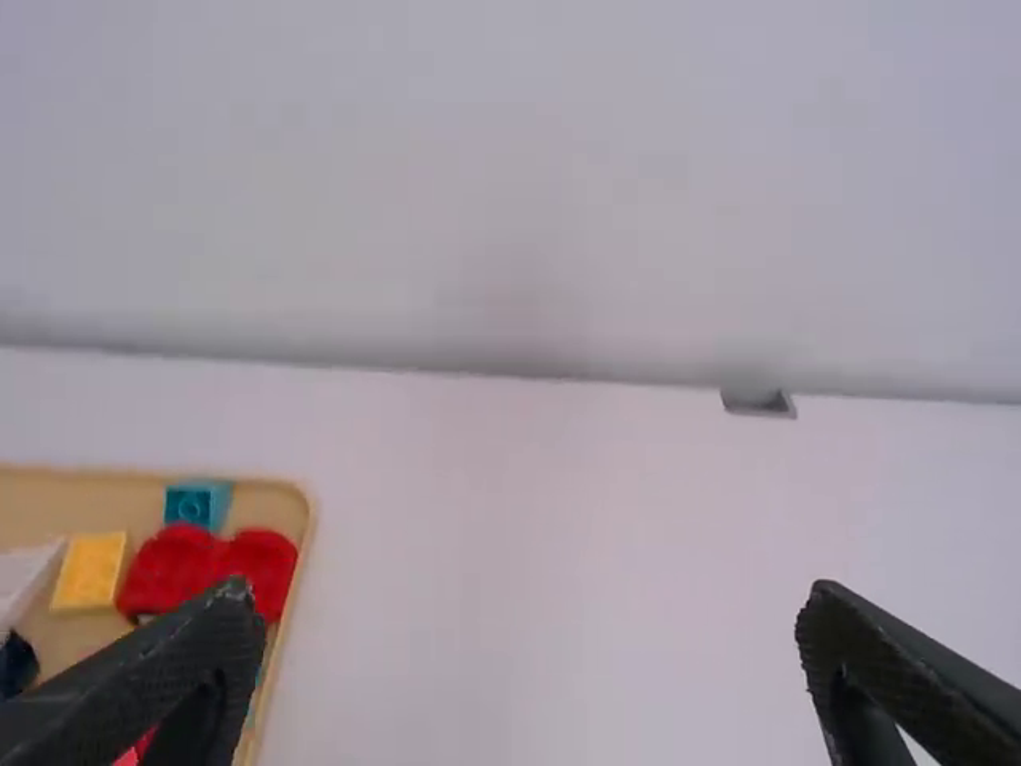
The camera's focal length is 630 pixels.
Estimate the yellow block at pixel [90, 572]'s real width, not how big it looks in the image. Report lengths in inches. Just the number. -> 1.5
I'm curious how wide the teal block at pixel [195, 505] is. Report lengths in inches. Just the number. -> 1.1
